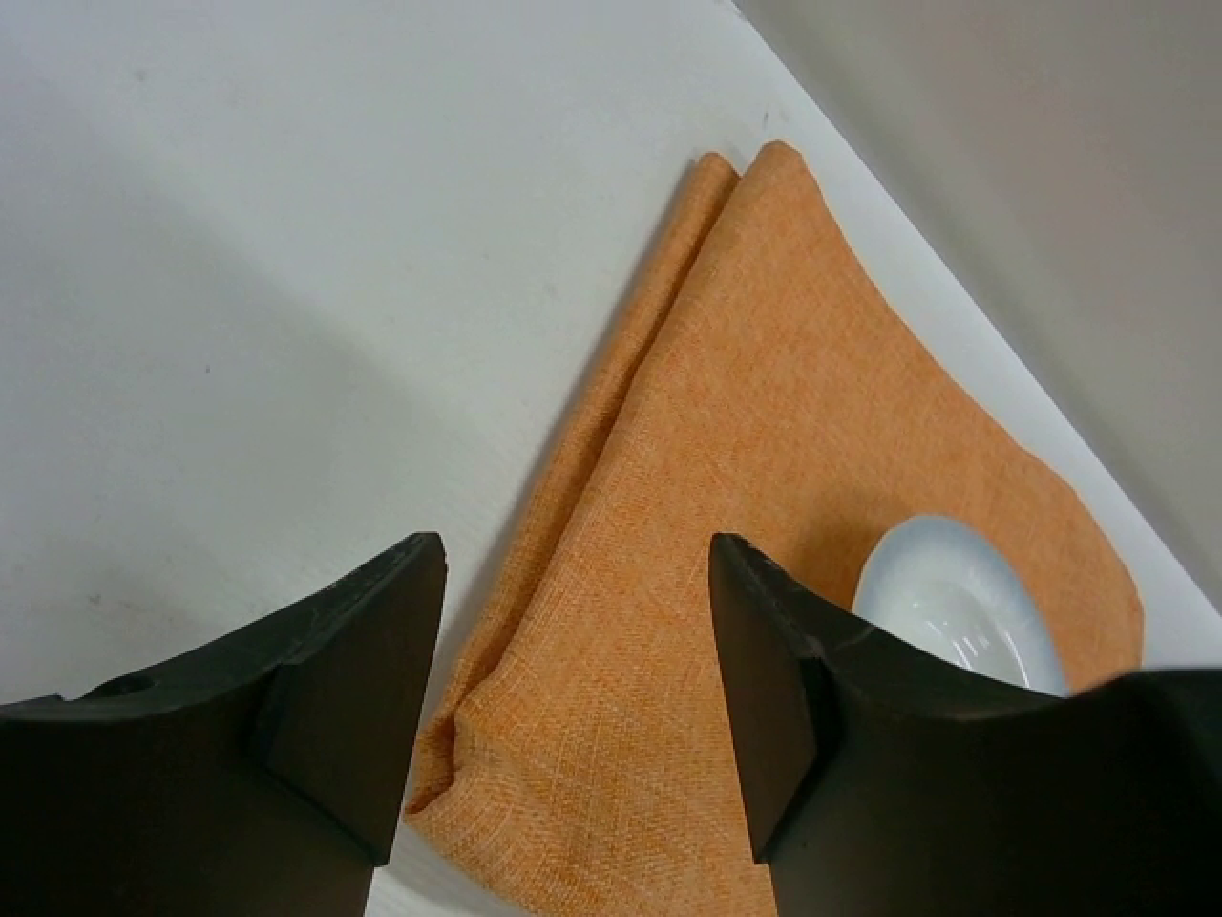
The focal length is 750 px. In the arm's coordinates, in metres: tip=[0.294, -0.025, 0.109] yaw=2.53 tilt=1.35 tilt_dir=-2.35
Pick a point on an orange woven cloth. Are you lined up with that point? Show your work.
Orange woven cloth: pixel (760, 402)
Spot straight below the gripper: (398, 632)
Offset right in the image ≈ 0.158 m
Offset up in the image ≈ 0.124 m
Image right, in the arm's axes = (cos(yaw), sin(yaw)) = (cos(2.53), sin(2.53)) = (-0.819, 0.574)
Image up, in the arm's axes = (-sin(yaw), cos(yaw)) = (-0.574, -0.819)
Move = offset right × image right + offset up × image up = 0.158 × (-0.819, 0.574) + 0.124 × (-0.574, -0.819) = (-0.201, -0.011) m
Target = tip + move = (0.294, -0.025) + (-0.201, -0.011) = (0.093, -0.036) m
Length of the move = √((-0.201)² + (-0.011)²) = 0.201 m
Lined up (within 0.02 m)? 0.201 ≥ 0.02, so no
